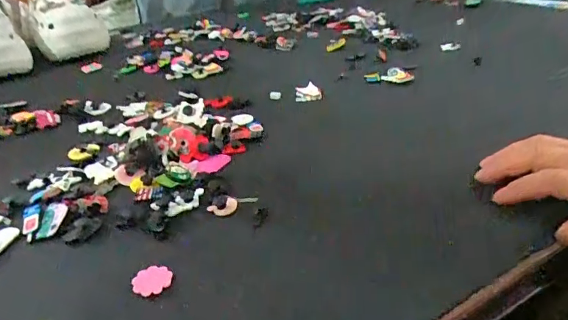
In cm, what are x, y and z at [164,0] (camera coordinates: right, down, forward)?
(-30.0, -40.0, 117.2)

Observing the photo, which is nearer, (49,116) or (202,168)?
(202,168)

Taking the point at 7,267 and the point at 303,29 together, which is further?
the point at 303,29

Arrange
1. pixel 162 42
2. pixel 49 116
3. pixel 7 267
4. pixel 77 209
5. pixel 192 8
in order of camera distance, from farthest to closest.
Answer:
1. pixel 192 8
2. pixel 162 42
3. pixel 49 116
4. pixel 77 209
5. pixel 7 267

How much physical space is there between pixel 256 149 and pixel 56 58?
52.6 cm

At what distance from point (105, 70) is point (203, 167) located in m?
0.411

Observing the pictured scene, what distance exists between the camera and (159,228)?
348 millimetres

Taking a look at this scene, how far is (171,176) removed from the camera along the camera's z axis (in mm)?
402

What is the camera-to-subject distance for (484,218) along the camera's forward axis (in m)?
0.342

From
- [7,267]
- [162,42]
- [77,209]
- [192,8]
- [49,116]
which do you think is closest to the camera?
[7,267]

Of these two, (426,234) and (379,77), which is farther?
(379,77)

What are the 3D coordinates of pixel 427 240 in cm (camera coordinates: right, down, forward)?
(10.9, 6.2, 35.5)

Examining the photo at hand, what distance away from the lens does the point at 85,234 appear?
350 millimetres

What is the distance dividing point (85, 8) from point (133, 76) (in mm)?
207

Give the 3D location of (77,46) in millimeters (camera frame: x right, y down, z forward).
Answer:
(-350, -192, 789)

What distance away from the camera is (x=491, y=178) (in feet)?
1.185

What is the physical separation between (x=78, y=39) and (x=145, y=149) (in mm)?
450

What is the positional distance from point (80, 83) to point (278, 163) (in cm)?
46.5

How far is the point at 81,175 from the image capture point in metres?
0.420

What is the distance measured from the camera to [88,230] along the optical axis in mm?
353

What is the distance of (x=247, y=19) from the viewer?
104.0 cm

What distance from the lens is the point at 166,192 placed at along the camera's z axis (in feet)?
1.258

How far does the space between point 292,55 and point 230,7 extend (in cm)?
58.4
